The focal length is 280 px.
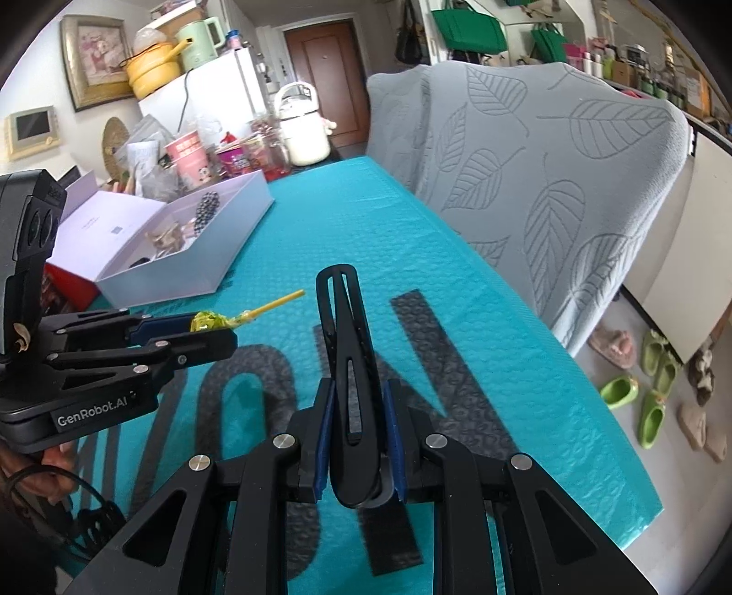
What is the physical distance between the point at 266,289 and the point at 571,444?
0.250 meters

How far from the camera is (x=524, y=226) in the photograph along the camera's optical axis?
0.284 meters

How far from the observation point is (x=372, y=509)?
10.9 cm

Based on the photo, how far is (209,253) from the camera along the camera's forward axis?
254mm

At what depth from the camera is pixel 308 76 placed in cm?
259.0

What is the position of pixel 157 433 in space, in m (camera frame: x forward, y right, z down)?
(0.155, -0.151, 0.090)

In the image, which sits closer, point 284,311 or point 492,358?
point 492,358

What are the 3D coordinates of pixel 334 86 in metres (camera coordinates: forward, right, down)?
(2.749, -0.329, -2.885)

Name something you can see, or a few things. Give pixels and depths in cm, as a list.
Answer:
- long black hair clip (346, 348): 11.7 cm

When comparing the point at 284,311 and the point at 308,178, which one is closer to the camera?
the point at 284,311

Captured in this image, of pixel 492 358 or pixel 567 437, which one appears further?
pixel 492 358

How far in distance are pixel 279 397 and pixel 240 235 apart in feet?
0.739

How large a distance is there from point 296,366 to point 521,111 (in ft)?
1.307

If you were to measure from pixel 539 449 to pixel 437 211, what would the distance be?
40.3cm

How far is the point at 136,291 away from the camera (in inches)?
10.47

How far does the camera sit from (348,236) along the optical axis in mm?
274

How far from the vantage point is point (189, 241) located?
1.204 ft

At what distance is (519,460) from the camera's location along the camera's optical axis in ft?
0.206
